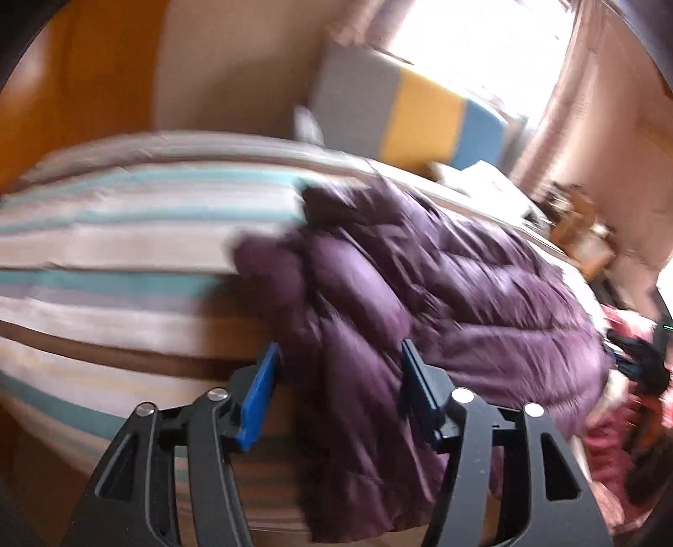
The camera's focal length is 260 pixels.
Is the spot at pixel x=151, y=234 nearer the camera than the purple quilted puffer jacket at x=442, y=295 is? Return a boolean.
False
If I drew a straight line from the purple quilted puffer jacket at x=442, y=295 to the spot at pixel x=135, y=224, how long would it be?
0.296 m
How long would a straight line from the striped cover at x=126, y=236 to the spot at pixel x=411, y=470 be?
0.295 m
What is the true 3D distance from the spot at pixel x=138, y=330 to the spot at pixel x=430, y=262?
0.216 m
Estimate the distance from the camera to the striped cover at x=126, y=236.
0.195 m
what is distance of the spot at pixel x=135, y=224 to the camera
0.209 m
